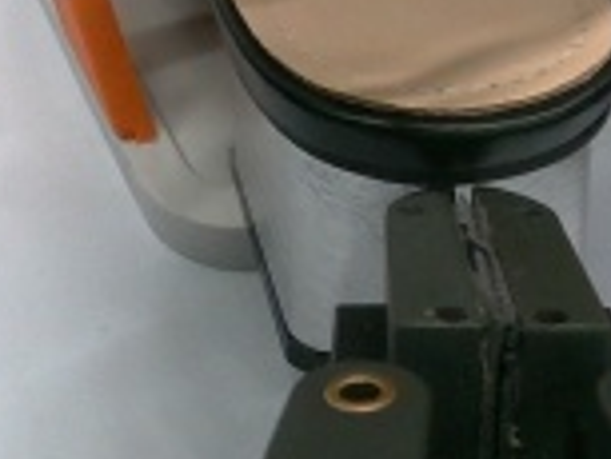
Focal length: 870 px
* **farther item, pixel <77, 269> vs pixel <329, 41>:** Pixel <77, 269>.
* **closer one (pixel <501, 97>, pixel <109, 45>):** Pixel <501, 97>.
* **pixel <125, 145> depth estimate:** 17.0 cm.
